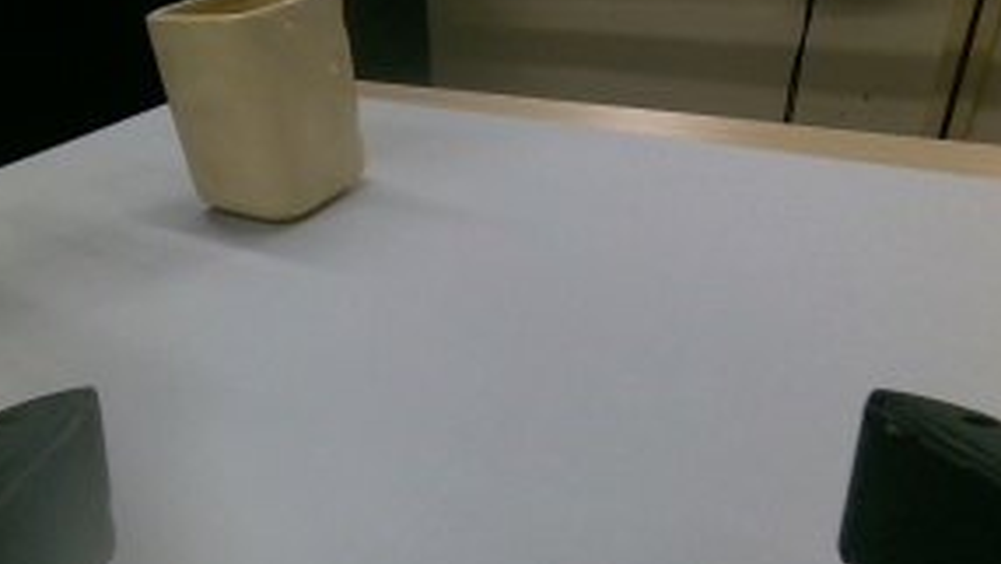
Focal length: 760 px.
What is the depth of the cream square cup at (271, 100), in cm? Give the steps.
Physical span ≈ 10.0 cm
Edges: (177, 126), (356, 77)
Span in the image = sqrt((356 - 177)^2 + (126 - 77)^2) = 186 px
Distance = focal length * physical span / span in the image = 760 * 10.0 / 186 = 40.9 cm
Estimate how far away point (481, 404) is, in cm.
27.0
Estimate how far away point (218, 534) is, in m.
0.235
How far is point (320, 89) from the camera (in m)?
0.398
